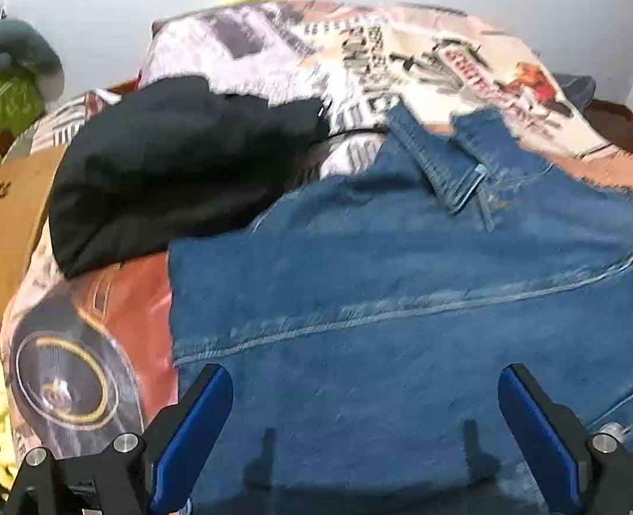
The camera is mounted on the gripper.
### Need to know the nearer one: the black garment at x=177, y=169 or the blue denim jacket at x=423, y=316.
blue denim jacket

### How distant is the printed cover at x=423, y=58 from the black garment at x=177, y=169, in centimeters?
47.7

### what depth is the printed cover at x=423, y=58 at
(in centimeters)
52.3

### Need depth of point x=566, y=26 from the camera. (in centimeters)
113.6

### How much extra distance from the camera does point x=585, y=48 have compared with point x=578, y=176, in centimeters?
87.1

